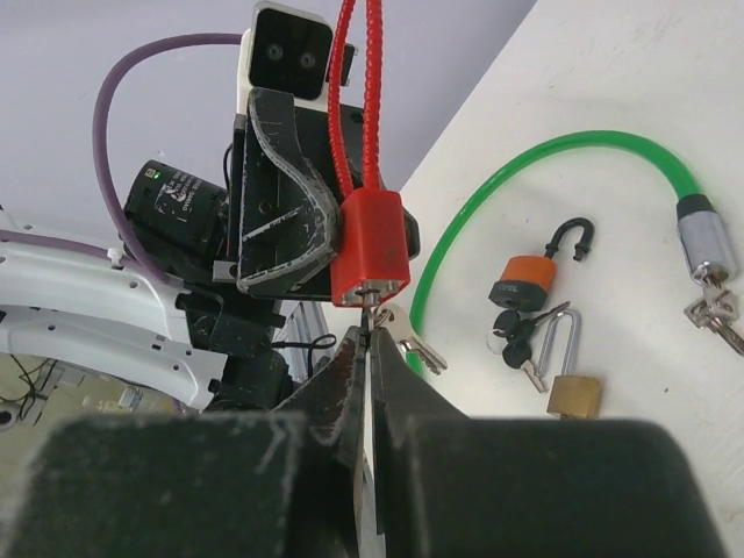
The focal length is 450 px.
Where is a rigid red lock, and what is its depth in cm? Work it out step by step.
Pixel: (370, 272)
Opposite edges: (366, 188), (371, 304)
Apparent size = √((371 − 366)² + (304 − 188)²) = 116 px
Real size ≈ 3.7 cm
Depth = focal length × real size / apparent size = 450 × 3.7 / 116 = 14.4 cm
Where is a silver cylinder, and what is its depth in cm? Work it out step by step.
Pixel: (706, 244)
Opposite edges: (697, 211), (716, 282)
Apparent size = √((716 − 697)² + (282 − 211)²) = 73 px
Real size ≈ 4.3 cm
Depth = focal length × real size / apparent size = 450 × 4.3 / 73 = 26.5 cm
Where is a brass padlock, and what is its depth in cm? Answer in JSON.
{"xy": [574, 394], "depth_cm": 28.1}
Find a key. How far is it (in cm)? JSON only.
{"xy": [517, 353], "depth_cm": 34.3}
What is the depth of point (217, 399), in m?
0.44
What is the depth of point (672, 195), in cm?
30.6
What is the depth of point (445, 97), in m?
0.71
